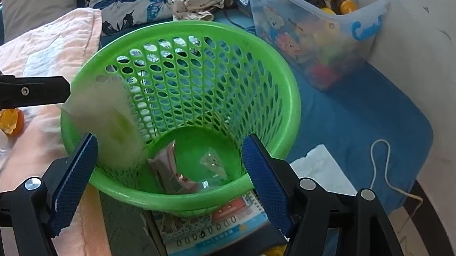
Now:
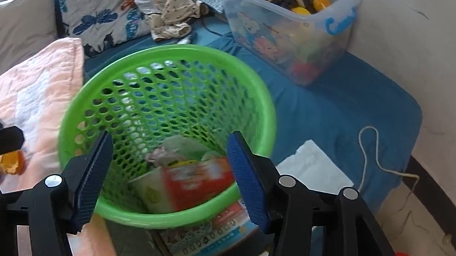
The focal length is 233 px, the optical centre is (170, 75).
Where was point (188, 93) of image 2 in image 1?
[207, 74]
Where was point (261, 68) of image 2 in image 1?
hidden
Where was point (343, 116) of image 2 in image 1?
[357, 125]
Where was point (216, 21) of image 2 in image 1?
[239, 15]
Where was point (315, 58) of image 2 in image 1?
[337, 62]
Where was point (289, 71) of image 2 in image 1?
[309, 73]
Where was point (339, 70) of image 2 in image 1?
[358, 79]
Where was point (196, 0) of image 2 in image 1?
out of view
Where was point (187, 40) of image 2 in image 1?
hidden
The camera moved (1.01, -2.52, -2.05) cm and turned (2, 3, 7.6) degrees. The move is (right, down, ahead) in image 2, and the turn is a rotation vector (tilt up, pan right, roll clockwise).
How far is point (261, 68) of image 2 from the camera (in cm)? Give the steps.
In image 1: hidden, so can't triangulate
Estimated depth ≈ 69.8 cm
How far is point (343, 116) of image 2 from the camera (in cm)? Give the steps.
In image 1: (357, 125)
Lens distortion: too large to triangulate
Estimated depth ≈ 47.0 cm
